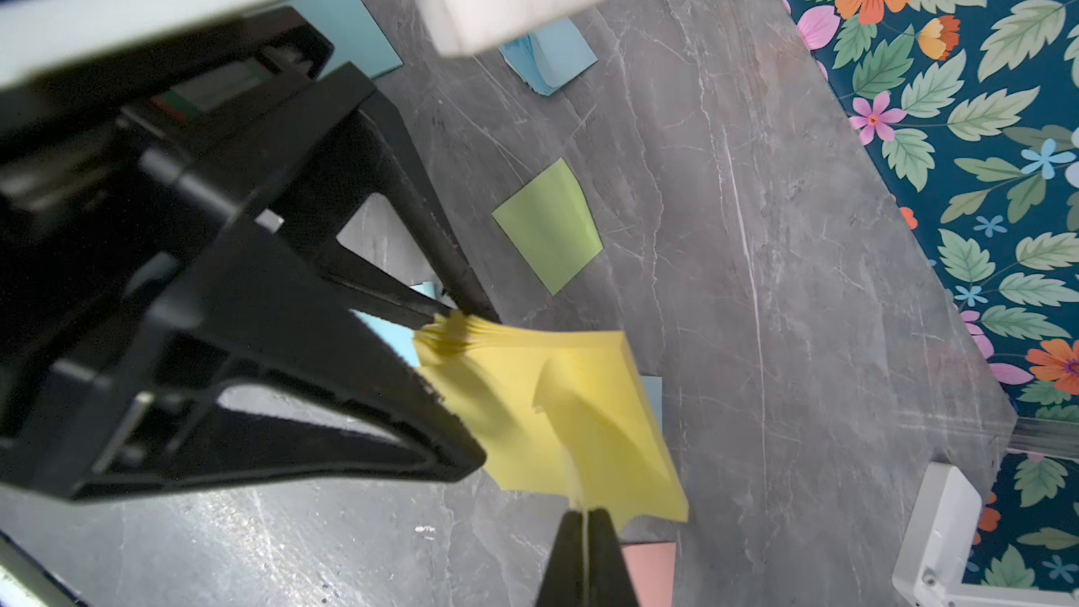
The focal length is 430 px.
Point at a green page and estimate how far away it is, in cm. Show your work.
Pixel: (547, 224)
Edge pixels: (525, 185), (586, 265)
Apparent size = √((586 − 525)² + (265 − 185)²) = 101 px
Real size ≈ 7.5 cm
Depth = focal length × real size ÷ apparent size = 430 × 7.5 ÷ 101 = 31.9 cm
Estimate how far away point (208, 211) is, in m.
0.068
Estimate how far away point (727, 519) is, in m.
0.373
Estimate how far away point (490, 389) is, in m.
0.125
